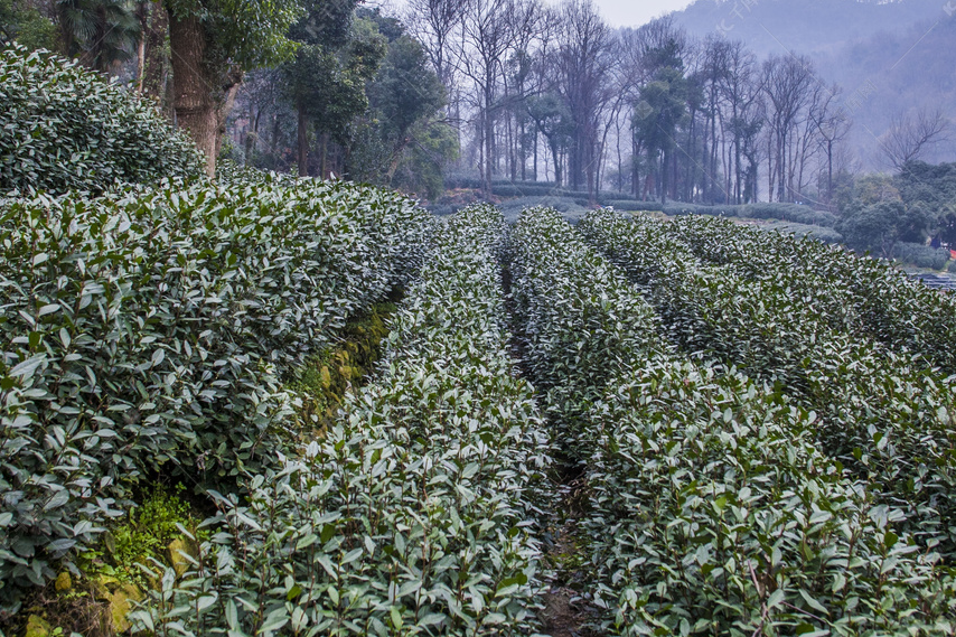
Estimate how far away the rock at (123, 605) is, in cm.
244.1
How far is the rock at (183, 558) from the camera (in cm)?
273.8
